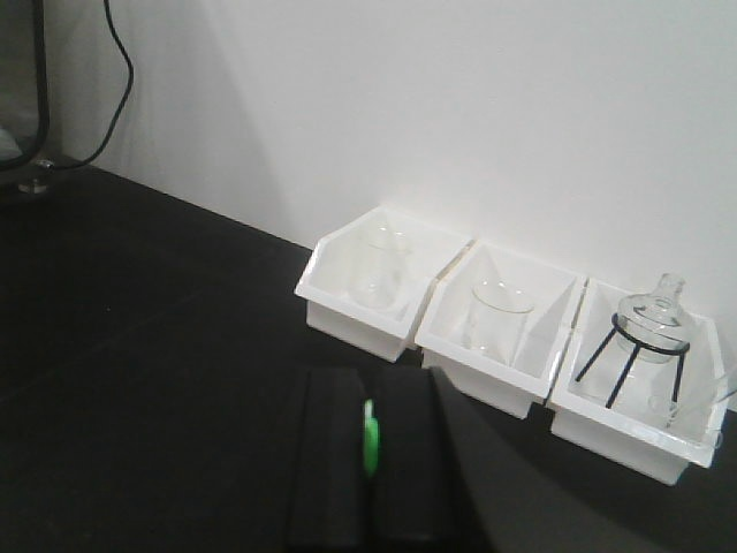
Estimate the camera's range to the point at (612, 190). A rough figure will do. That's 74 centimetres.
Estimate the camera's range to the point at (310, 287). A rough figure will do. That's 70 centimetres.
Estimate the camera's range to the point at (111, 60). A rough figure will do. That's 102 centimetres.
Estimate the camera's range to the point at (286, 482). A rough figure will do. That's 8 centimetres.
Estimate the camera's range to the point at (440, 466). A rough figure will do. That's 9 centimetres.
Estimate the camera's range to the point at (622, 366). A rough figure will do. That's 68 centimetres.
